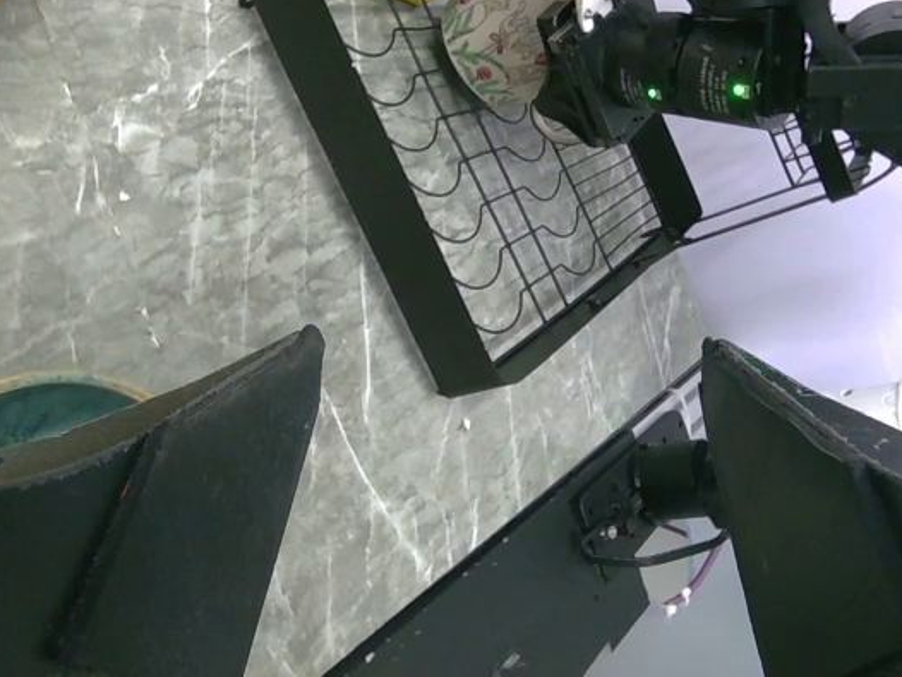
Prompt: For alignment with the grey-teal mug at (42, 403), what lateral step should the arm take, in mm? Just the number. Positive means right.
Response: -153

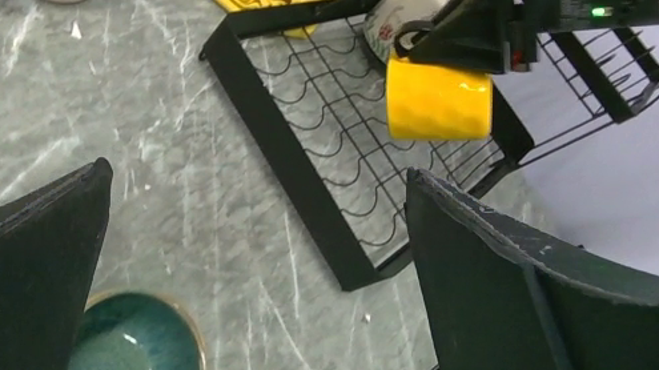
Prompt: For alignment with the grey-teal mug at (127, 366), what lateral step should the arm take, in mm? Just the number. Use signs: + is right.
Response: -98

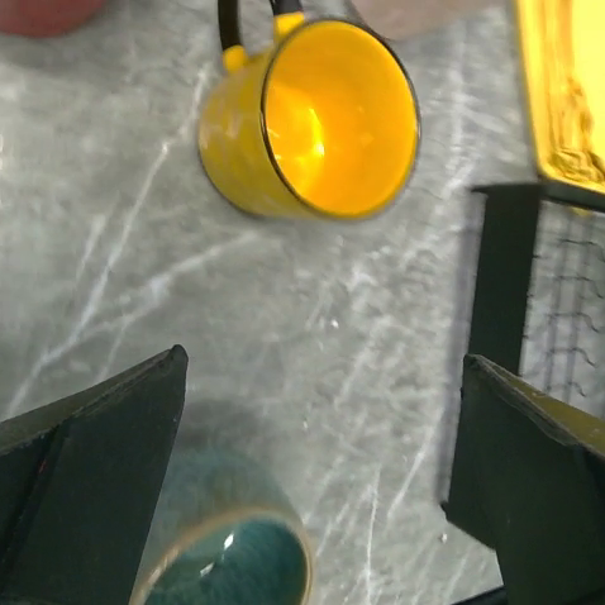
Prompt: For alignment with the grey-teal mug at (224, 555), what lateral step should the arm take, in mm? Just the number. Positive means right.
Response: -65

